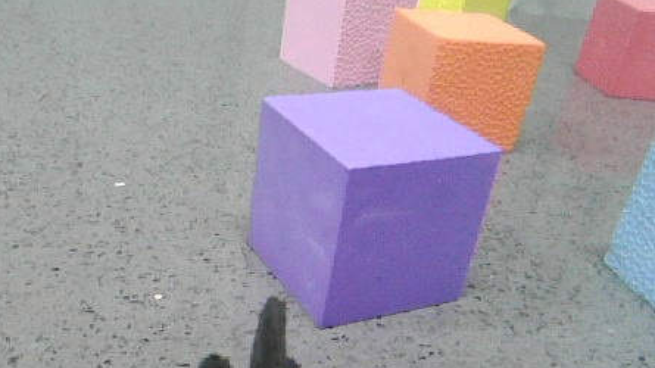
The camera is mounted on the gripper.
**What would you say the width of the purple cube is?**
Roughly 3.2 inches.

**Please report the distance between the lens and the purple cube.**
Roughly 8.6 inches.

